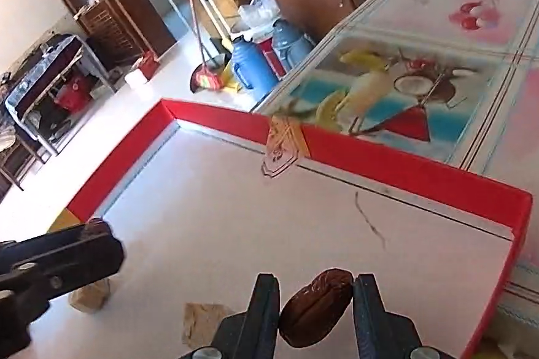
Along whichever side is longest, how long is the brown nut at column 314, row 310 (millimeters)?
30 mm.

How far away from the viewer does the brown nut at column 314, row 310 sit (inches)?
4.4 in.

